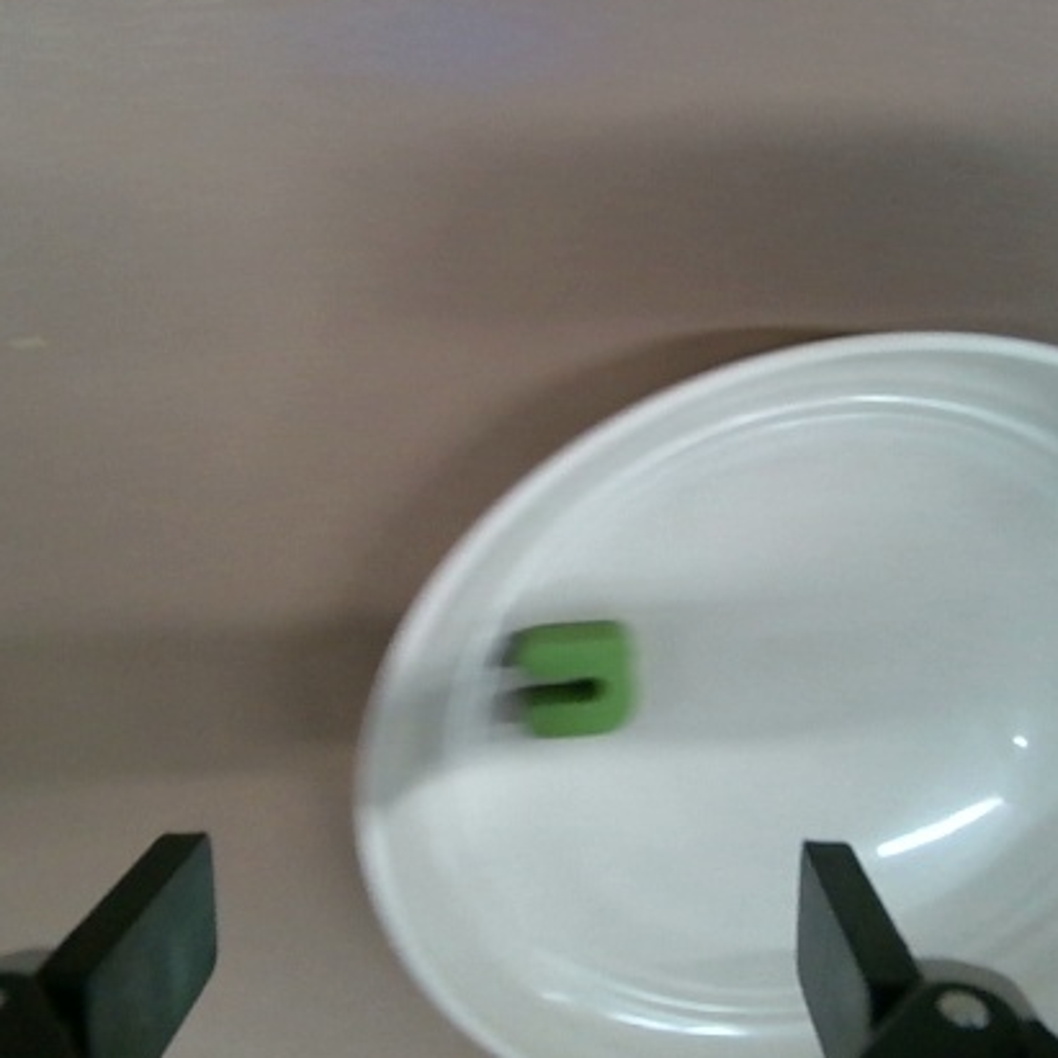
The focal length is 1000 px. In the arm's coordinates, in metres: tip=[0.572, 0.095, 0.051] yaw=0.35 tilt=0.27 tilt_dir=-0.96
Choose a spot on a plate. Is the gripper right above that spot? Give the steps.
Plate: pixel (971, 611)
Spot straight below the gripper: (510, 712)
Gap right in the image ≈ 0.099 m
Gap up in the image ≈ 0.015 m
Image right, in the arm's axes = (cos(yaw), sin(yaw)) = (cos(0.35), sin(0.35)) = (0.939, 0.343)
Image up, in the arm's axes = (-sin(yaw), cos(yaw)) = (-0.343, 0.939)
Move = gap right * image right + gap up * image up = 0.099 * (0.939, 0.343) + 0.015 * (-0.343, 0.939) = (0.088, 0.048) m
Target = tip + move = (0.572, 0.095) + (0.088, 0.048) = (0.660, 0.143) m
Distance to move = sqrt(0.088^2 + 0.048^2) = 0.100 m
Lined up (within 0.02 m)? 0.100 >= 0.02, so no
